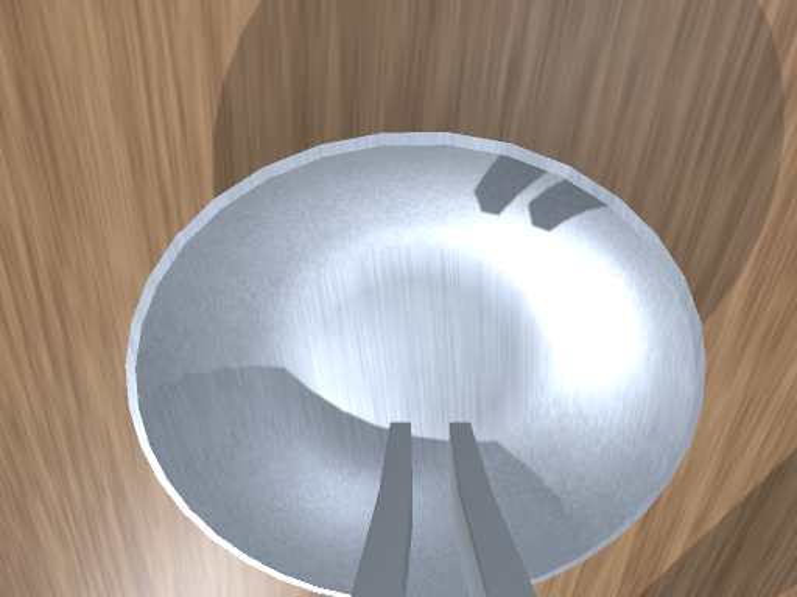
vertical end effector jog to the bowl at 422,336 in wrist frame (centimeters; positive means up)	+0.7
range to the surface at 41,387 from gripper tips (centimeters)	16.6
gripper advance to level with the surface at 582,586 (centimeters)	5.3
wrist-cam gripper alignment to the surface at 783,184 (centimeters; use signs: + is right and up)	+11.8, +6.3
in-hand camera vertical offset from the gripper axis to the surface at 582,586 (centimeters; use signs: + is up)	-14.2
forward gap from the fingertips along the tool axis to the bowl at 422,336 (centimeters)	5.0
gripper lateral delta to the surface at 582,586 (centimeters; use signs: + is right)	+8.5
